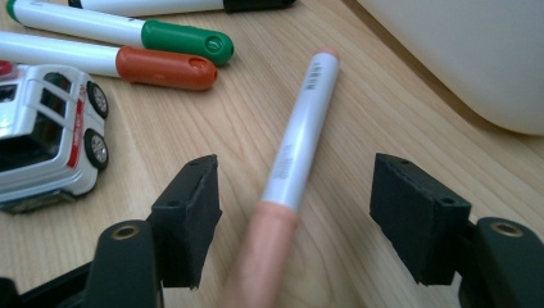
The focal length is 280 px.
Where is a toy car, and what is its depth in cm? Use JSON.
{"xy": [46, 150], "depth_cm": 9.2}
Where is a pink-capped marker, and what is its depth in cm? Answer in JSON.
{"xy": [302, 144], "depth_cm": 11.0}
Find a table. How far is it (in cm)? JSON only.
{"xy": [386, 108], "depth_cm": 13.7}
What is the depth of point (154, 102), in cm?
13.8
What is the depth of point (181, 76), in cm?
13.3
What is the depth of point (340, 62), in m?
0.153
